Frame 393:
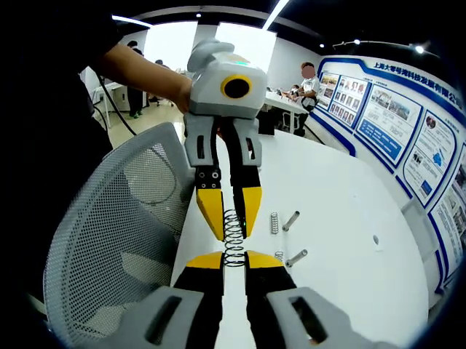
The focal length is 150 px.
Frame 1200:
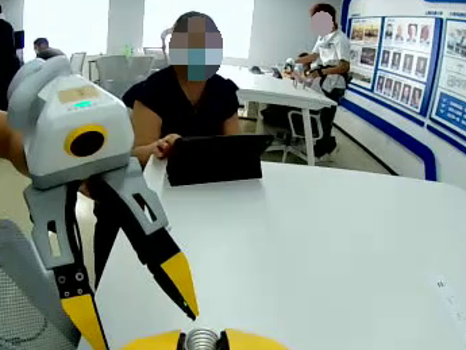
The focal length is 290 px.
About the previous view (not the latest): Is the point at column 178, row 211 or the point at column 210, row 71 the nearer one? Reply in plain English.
That's the point at column 210, row 71.
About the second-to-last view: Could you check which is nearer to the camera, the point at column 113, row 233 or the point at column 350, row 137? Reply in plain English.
The point at column 113, row 233, it seems.
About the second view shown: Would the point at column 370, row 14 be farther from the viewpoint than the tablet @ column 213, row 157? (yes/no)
yes
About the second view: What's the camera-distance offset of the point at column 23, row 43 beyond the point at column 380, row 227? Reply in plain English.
The point at column 23, row 43 sits 124.2 inches further back.
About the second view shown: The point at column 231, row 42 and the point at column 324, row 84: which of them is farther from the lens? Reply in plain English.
My answer is the point at column 231, row 42.
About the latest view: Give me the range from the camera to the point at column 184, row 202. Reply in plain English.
22.5 inches from the camera.
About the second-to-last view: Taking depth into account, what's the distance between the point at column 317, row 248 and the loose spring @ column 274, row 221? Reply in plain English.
It comes to 5.0 inches.
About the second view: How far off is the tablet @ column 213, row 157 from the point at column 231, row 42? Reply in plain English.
Estimated: 164.1 inches.
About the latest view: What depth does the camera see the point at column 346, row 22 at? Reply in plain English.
Close to 156.1 inches.
